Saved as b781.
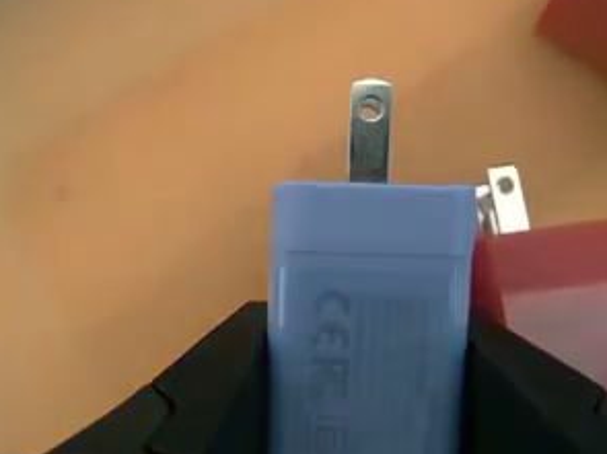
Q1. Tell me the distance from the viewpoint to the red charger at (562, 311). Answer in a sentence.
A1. The red charger at (562, 311) is at a depth of 11.3 centimetres.

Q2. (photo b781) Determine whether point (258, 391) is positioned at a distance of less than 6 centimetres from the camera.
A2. No.

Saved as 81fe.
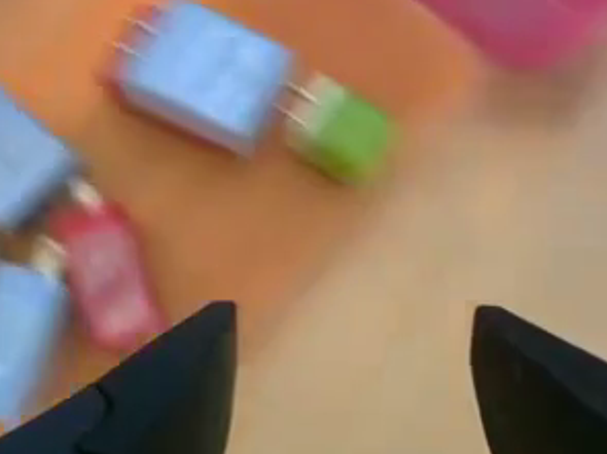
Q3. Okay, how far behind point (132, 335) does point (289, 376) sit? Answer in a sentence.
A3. The distance from the camera to point (289, 376) minus the distance to point (132, 335) comes out to 4.0 centimetres.

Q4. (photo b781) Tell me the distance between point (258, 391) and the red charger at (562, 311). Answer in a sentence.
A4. Point (258, 391) and the red charger at (562, 311) sit about 5.7 centimetres from each other.

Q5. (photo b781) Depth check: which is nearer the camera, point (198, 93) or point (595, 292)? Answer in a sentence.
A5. The nearer to the camera, of point (198, 93) and point (595, 292), is point (595, 292).

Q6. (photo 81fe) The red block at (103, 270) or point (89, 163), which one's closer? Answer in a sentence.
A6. Of the two, point (89, 163) and the red block at (103, 270), the one nearest the camera is the red block at (103, 270).

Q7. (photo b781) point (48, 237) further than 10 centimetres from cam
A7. Yes.

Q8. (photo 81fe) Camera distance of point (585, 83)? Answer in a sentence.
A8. Measured from the camera, point (585, 83) is 34.7 centimetres away.

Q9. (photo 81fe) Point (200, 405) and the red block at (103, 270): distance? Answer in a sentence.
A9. The 3D distance between point (200, 405) and the red block at (103, 270) comes to 18.4 centimetres.

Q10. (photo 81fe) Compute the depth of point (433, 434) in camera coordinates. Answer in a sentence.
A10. From the lens, point (433, 434) is about 29.4 centimetres away.

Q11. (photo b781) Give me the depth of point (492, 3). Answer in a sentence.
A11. Point (492, 3) lies at roughly 17.6 centimetres from the camera.

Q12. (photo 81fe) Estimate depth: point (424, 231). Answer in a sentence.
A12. The distance from the camera to point (424, 231) is 31.8 centimetres.

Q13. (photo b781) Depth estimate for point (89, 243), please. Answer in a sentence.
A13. The photo places point (89, 243) at a depth of 16.2 centimetres.

